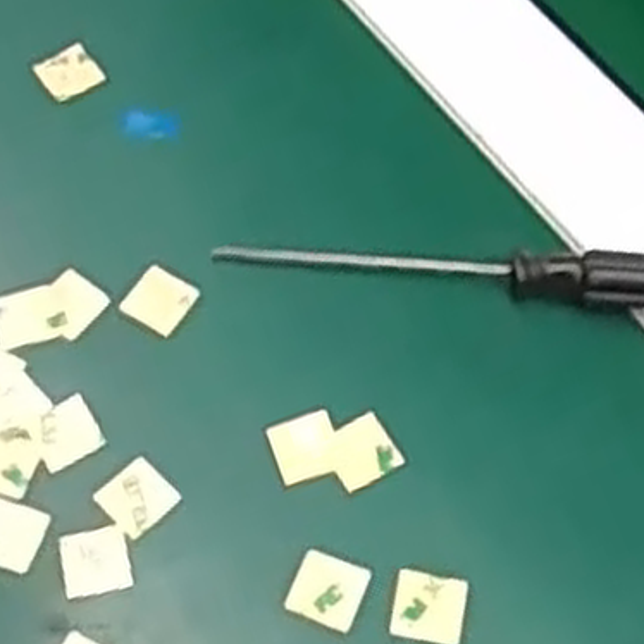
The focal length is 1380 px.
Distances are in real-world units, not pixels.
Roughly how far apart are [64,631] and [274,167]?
5.23 inches

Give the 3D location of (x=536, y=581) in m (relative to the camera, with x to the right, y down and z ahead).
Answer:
(0.049, 0.059, 0.316)

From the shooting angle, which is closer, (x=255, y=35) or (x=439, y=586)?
(x=439, y=586)

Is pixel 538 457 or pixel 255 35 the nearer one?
pixel 538 457

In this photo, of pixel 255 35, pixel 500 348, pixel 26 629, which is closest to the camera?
pixel 26 629

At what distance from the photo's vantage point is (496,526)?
322 millimetres

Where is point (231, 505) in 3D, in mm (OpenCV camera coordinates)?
(-21, 43, 324)

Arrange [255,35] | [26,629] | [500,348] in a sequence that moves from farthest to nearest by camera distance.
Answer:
[255,35] > [500,348] > [26,629]

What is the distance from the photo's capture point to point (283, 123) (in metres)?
0.37

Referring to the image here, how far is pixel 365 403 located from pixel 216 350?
4.0 cm

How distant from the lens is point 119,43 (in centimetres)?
39.1

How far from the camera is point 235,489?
1.070 feet

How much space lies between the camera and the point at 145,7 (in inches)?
15.56

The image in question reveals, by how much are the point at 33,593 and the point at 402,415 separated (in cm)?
9.7

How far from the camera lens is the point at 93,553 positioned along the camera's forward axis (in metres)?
0.32

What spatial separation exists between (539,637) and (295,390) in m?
0.08

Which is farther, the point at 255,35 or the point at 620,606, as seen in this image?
the point at 255,35

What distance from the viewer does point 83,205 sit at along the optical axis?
1.193 feet

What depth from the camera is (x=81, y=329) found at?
348 millimetres

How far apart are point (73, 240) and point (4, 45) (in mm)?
71

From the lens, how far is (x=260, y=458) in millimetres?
330

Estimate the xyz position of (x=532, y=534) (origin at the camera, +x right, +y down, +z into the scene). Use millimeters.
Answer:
(49, 49, 322)

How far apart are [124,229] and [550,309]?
0.11 m
